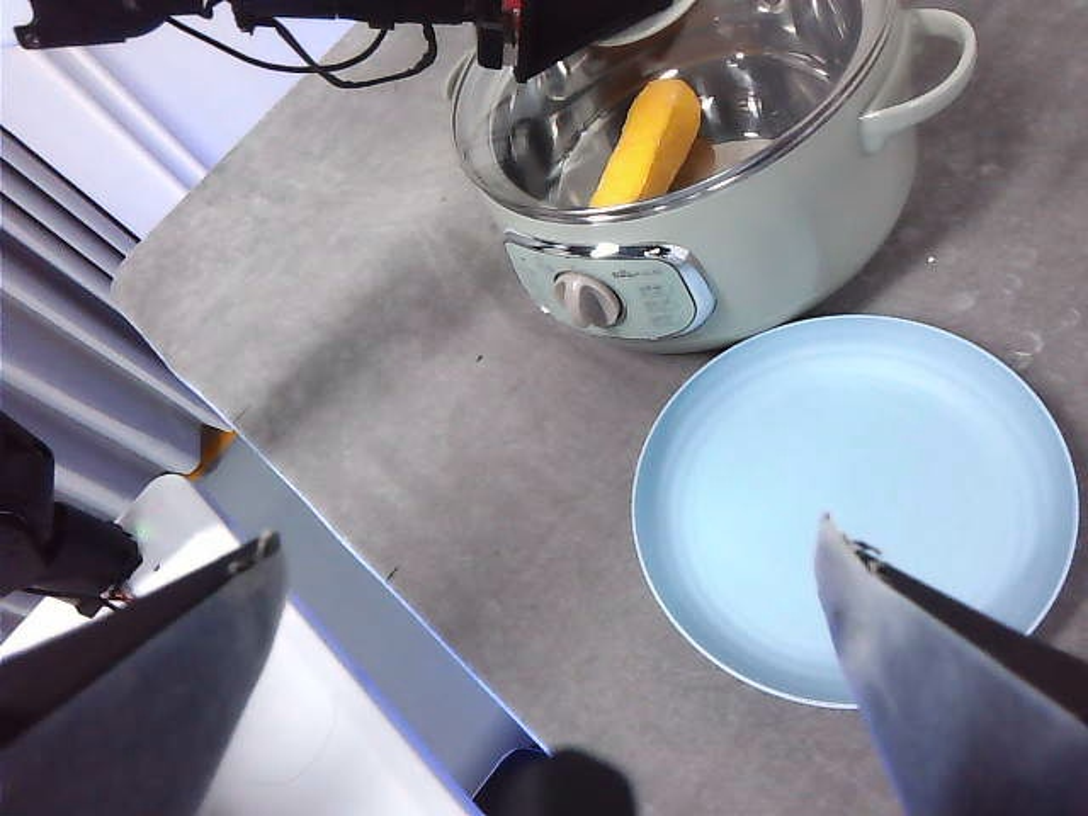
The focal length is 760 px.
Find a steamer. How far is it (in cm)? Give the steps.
Position in the image: (748, 221)
Opposite edges: (498, 225), (942, 110)
Apparent size = sqrt((942 - 498)^2 + (225 - 110)^2) = 459 px
Physical size: about 22.0 cm
Distance from the camera = focal length * physical size / apparent size = 760 * 22.0 / 459 = 36.4 cm
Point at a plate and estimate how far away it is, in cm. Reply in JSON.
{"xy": [852, 493], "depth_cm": 38.6}
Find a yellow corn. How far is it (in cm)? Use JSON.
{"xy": [645, 145], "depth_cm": 46.1}
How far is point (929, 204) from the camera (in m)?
0.46
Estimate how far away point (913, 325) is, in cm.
39.8
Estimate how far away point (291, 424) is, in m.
0.58
